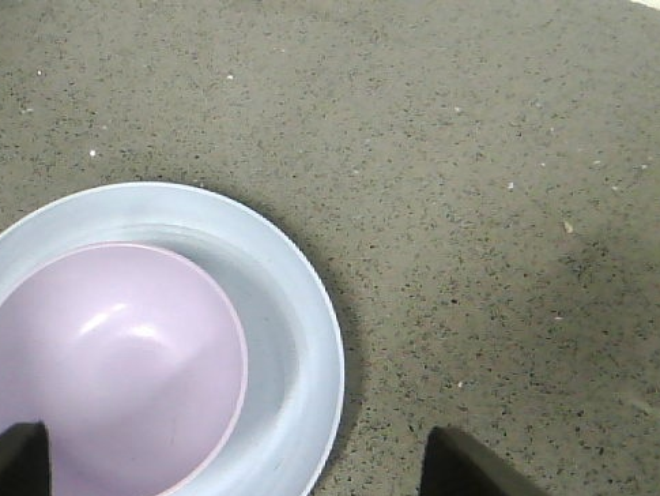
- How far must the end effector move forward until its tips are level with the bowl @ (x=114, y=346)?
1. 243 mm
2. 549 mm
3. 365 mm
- 1
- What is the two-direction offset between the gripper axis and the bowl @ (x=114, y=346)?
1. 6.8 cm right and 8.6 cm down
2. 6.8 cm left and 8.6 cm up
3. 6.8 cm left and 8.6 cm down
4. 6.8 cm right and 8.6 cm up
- 3
